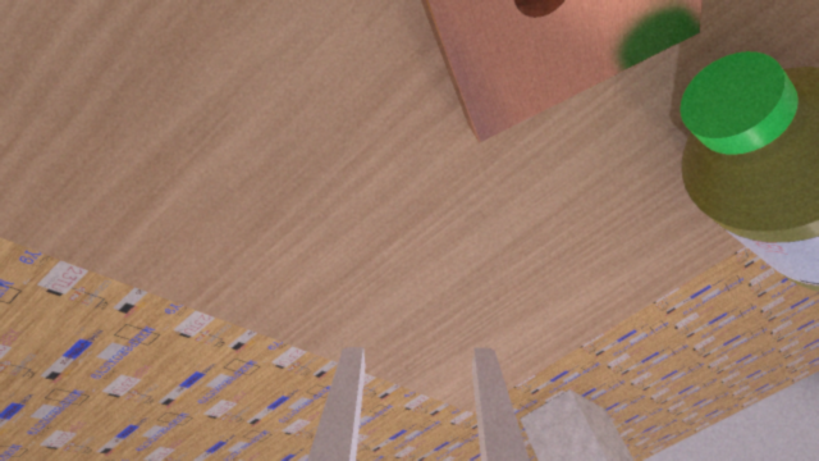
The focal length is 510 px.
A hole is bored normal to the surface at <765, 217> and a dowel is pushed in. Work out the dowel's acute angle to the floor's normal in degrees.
52
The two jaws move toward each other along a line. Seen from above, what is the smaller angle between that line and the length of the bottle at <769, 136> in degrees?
40
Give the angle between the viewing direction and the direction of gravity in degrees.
47
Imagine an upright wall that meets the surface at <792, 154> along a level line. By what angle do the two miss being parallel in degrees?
55
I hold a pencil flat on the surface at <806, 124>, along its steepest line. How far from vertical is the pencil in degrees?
44
